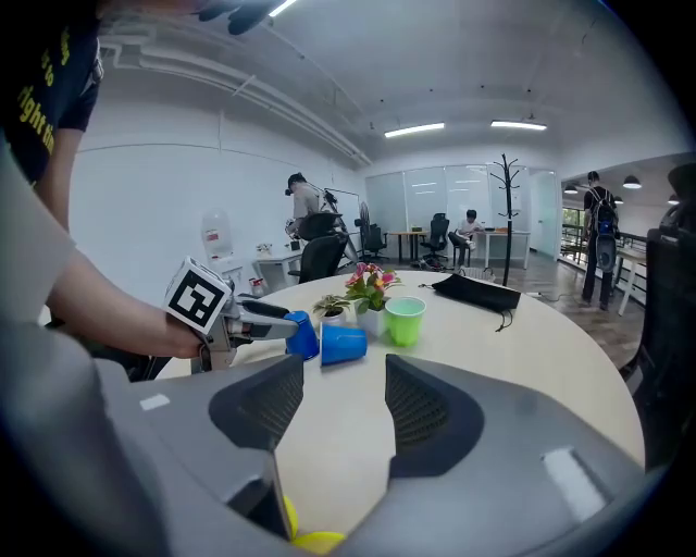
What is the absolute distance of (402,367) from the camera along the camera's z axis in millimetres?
78

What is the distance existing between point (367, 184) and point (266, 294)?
4.087m

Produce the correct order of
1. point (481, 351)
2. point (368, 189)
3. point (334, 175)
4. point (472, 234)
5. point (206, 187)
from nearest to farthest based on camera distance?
point (481, 351), point (206, 187), point (472, 234), point (334, 175), point (368, 189)

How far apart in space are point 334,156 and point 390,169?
5.216 ft

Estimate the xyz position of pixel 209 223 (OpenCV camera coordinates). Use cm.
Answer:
(-132.2, -50.2, 127.6)

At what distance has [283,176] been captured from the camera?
7.366 feet

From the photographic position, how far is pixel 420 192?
3.796 metres

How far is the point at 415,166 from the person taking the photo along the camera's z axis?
364.7 centimetres

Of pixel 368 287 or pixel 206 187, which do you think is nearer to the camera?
pixel 368 287

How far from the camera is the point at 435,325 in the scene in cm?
32.7

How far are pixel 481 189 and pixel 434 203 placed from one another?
1262 mm

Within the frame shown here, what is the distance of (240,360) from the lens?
0.278 m

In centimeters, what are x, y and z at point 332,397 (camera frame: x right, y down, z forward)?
(-2.0, 17.4, 20.2)

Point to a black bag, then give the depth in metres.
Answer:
[480, 291], 0.411 metres

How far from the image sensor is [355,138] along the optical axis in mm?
3588

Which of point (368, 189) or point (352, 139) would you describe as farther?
point (368, 189)

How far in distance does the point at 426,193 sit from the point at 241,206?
411.2cm

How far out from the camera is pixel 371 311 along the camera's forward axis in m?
0.301
